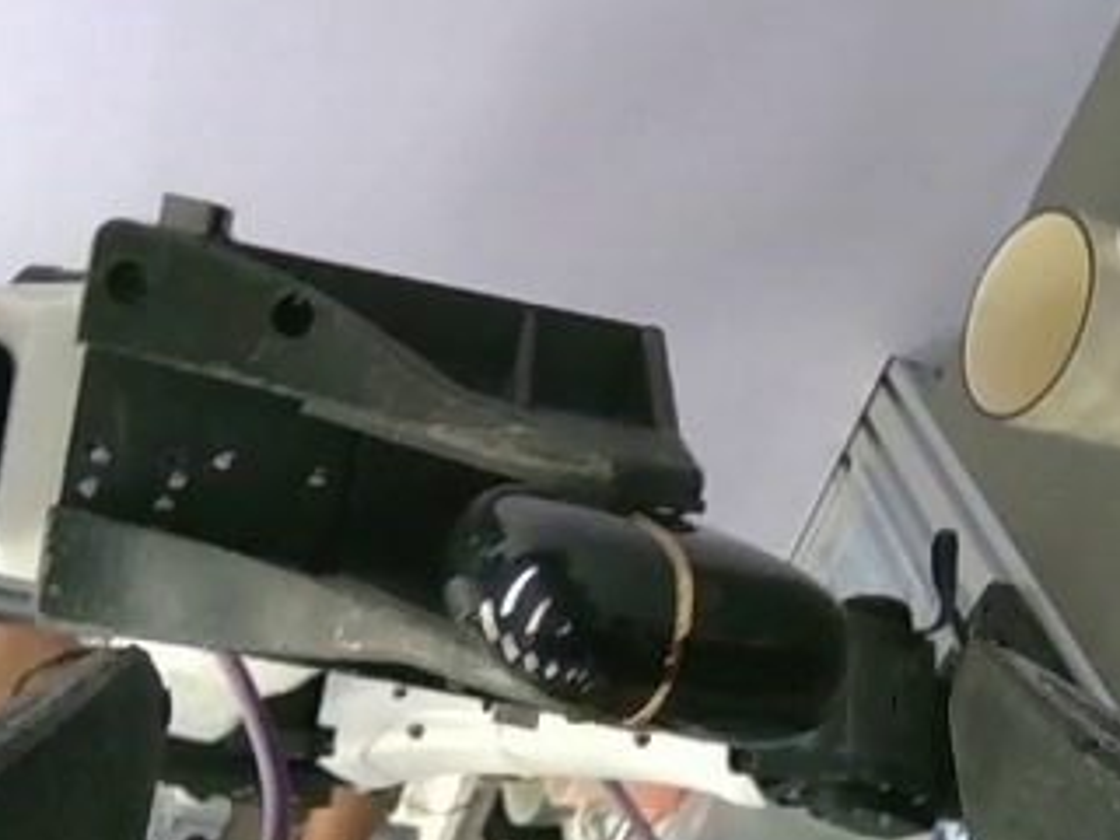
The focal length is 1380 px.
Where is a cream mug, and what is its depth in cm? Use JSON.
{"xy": [1114, 327], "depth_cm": 51.9}
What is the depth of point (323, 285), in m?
0.238
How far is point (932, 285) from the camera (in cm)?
81.8
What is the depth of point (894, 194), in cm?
78.3
